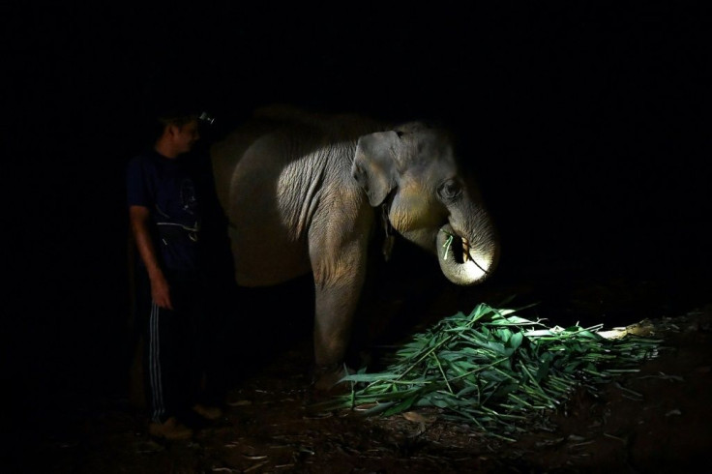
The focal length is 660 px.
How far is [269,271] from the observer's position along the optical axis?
14.4ft

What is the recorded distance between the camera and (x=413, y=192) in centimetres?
405

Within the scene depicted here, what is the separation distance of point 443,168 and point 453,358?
46.5 inches

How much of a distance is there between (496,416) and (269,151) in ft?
6.86

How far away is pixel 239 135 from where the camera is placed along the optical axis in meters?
4.20

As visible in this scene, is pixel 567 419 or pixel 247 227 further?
pixel 247 227

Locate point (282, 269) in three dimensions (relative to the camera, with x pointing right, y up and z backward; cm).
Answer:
(-49, -22, -442)

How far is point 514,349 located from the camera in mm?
3986

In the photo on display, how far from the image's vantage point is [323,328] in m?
4.21

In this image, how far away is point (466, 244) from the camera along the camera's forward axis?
409 centimetres

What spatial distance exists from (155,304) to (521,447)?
2044 millimetres

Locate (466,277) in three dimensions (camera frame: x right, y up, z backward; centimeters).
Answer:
(68, -25, -407)

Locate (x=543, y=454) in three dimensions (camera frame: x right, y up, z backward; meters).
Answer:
(0.90, -1.04, -3.18)

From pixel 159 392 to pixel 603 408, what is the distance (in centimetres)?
236

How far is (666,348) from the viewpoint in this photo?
398cm

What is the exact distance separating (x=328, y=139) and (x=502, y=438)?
6.83ft

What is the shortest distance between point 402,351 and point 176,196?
74.7 inches

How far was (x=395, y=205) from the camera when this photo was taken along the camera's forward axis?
4117mm

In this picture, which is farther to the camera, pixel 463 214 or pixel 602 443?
pixel 463 214

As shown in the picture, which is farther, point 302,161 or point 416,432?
point 302,161

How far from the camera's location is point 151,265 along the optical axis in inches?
138
